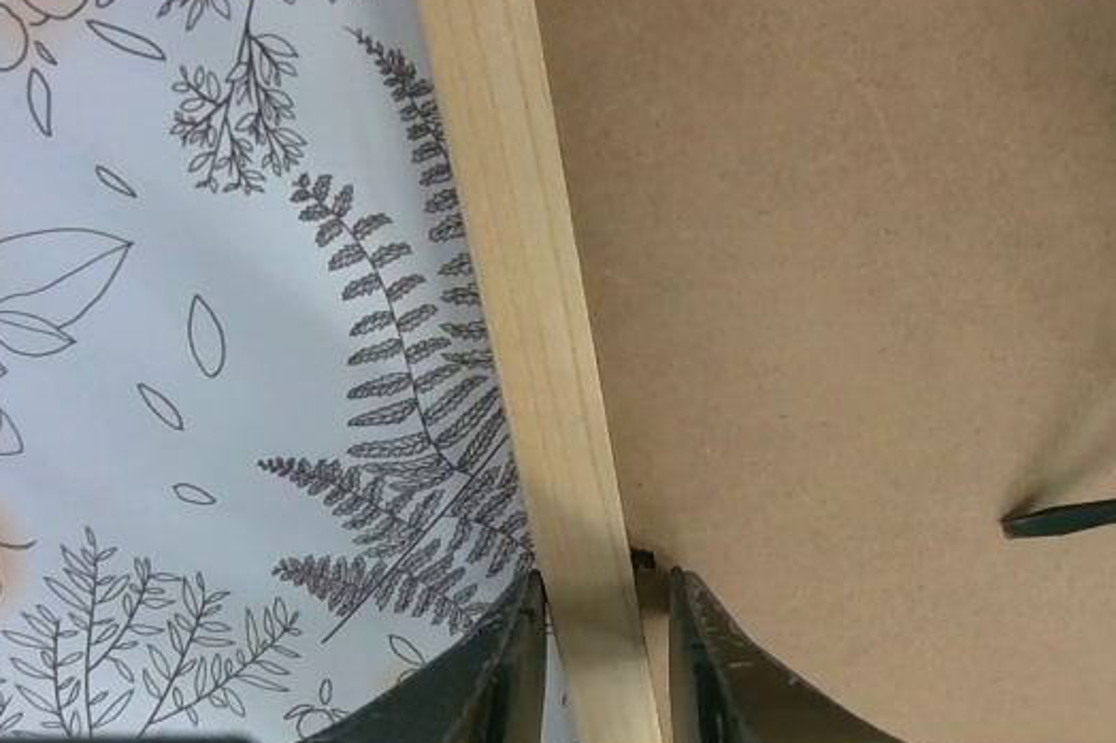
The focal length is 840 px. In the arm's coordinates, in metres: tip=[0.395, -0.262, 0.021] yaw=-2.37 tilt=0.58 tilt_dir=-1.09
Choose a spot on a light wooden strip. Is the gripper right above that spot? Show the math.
Light wooden strip: pixel (480, 15)
Spot straight below the gripper: (606, 595)
Gap right in the image ≈ -0.018 m
Gap up in the image ≈ 0.090 m
Image right, in the arm's axes = (cos(yaw), sin(yaw)) = (cos(-2.37), sin(-2.37)) = (-0.717, -0.697)
Image up, in the arm's axes = (-sin(yaw), cos(yaw)) = (0.697, -0.717)
Move = gap right × image right + gap up × image up = -0.018 × (-0.717, -0.697) + 0.090 × (0.697, -0.717) = (0.076, -0.052) m
New position = tip + move = (0.395, -0.262) + (0.076, -0.052) = (0.471, -0.314) m
Distance to move = √(0.076² + (-0.052)²) = 0.092 m
Lined up (within 0.02 m)? 0.092 ≥ 0.02, so no
